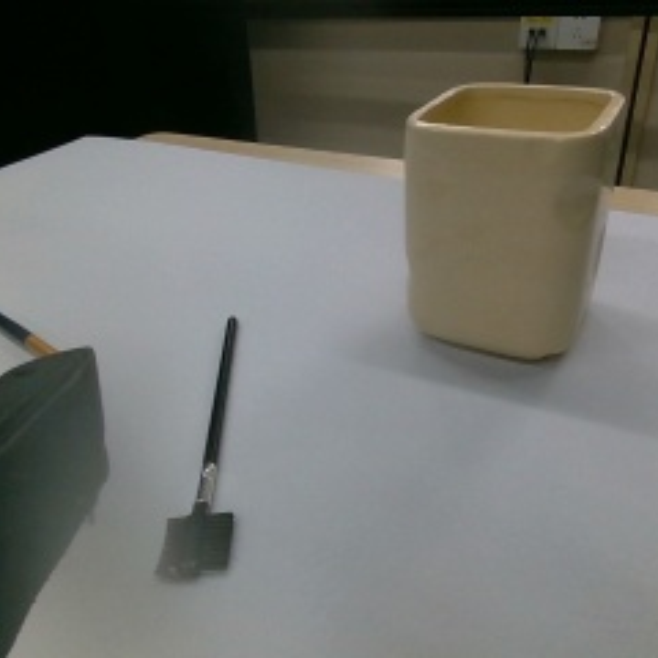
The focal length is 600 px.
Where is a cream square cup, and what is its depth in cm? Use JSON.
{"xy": [508, 217], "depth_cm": 24.4}
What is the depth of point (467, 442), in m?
0.25
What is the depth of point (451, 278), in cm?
27.4
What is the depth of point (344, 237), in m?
0.42
